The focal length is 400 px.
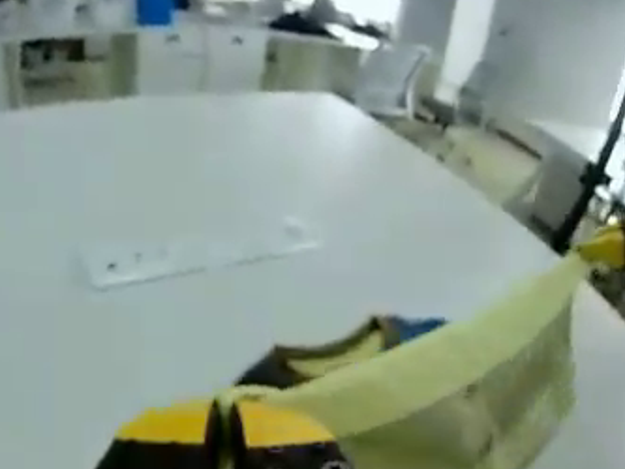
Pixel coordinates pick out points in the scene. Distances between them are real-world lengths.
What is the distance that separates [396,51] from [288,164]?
2.073 m

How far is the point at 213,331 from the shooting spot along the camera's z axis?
0.353 meters

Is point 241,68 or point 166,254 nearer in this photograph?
point 166,254

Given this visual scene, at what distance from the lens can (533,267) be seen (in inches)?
23.71

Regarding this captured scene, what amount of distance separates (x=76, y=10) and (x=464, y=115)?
306.1cm

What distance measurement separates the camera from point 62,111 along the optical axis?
69.4 cm

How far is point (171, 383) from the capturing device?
0.296 metres

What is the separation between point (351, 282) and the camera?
1.516 feet

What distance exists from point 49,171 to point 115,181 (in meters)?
0.114

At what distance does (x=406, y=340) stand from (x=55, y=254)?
39.1 cm

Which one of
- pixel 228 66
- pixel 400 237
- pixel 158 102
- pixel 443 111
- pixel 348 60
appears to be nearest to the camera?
pixel 400 237

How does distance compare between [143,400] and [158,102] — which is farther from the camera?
[158,102]

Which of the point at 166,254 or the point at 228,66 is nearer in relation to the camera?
the point at 166,254

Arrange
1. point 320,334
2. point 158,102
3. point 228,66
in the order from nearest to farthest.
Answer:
point 320,334
point 158,102
point 228,66

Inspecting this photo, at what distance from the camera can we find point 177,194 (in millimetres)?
526

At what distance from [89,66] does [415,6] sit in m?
3.759

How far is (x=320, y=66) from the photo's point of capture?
2.825 meters

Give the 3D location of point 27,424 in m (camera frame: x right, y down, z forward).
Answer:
(-0.206, 0.148, 0.219)

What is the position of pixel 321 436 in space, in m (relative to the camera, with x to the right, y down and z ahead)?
(0.005, 0.051, 0.094)

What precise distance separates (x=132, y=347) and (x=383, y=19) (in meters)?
5.474

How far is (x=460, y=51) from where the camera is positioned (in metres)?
3.832

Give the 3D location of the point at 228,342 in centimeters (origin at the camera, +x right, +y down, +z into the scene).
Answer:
(-7.4, 9.8, 34.7)

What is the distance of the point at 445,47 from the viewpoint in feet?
12.449
